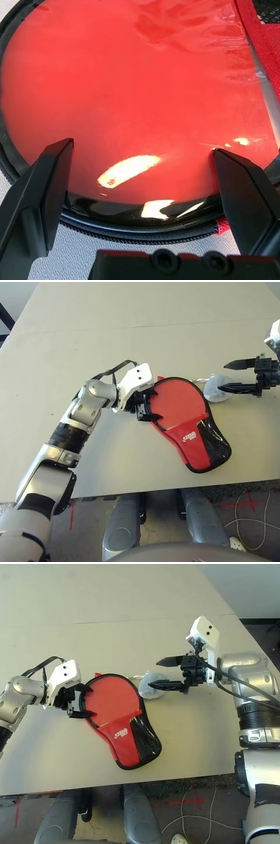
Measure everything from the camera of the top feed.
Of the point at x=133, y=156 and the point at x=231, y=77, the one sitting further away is the point at x=231, y=77.
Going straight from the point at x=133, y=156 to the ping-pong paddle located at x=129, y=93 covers 3.8 cm.
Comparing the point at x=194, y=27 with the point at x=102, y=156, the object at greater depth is the point at x=194, y=27.
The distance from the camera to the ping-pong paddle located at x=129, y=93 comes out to 14.6 cm.
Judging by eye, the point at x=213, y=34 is 16.6 cm from the camera.
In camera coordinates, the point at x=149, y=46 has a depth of 15.7 cm.
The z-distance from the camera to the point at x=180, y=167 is 12.9 cm.
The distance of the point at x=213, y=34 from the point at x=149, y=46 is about 4.4 cm.
